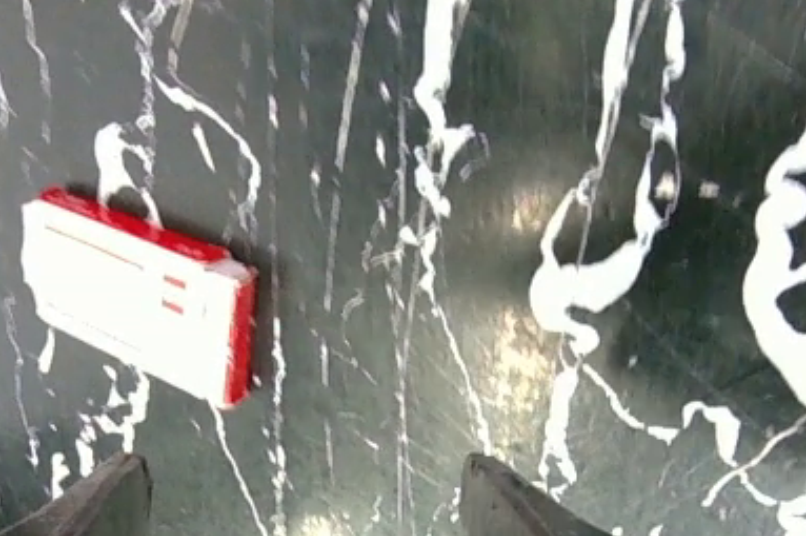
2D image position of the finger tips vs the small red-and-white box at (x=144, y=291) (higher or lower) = lower
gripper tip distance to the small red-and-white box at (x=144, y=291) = 0.095 meters
